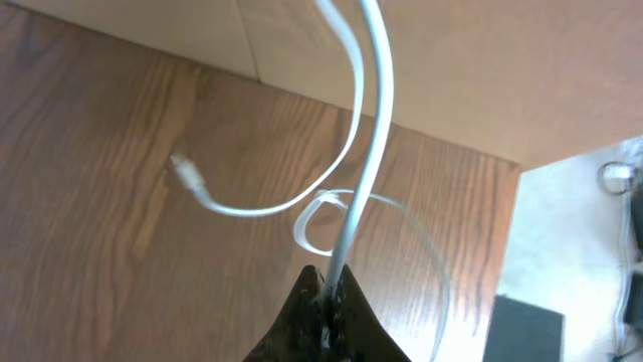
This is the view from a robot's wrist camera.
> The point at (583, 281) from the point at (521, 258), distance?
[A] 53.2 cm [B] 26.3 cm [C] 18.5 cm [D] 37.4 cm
B
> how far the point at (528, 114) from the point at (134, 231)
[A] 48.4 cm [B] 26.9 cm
A
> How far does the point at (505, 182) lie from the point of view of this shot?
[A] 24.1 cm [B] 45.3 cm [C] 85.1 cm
B
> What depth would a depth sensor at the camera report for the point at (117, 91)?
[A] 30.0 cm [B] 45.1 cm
B
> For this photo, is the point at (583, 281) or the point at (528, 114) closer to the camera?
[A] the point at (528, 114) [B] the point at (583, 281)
A
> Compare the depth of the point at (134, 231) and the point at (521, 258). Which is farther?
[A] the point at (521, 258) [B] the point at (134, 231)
A
